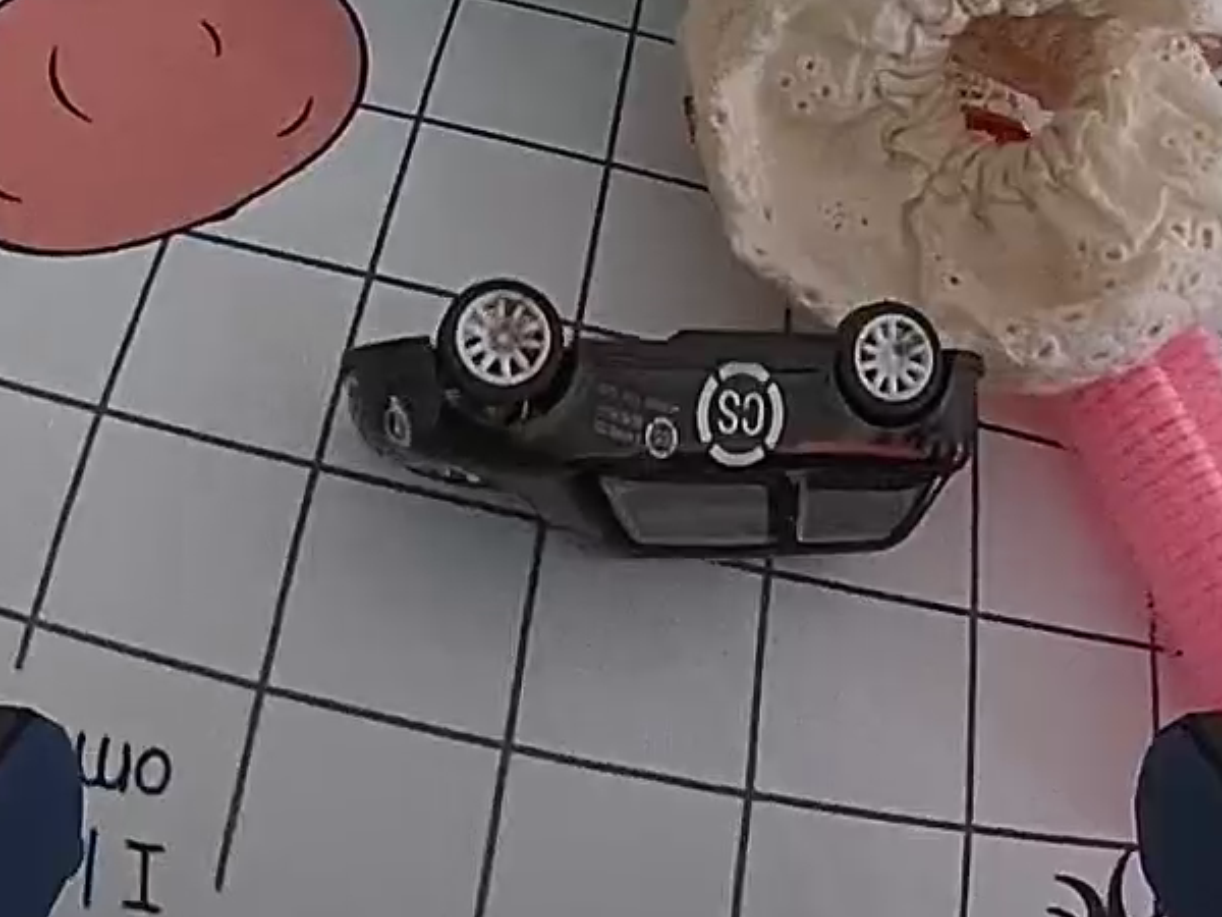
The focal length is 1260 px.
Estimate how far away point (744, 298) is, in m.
0.178
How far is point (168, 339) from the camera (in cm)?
15.8
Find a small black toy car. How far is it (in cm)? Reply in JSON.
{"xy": [703, 437], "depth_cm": 13.3}
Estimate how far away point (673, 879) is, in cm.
13.6
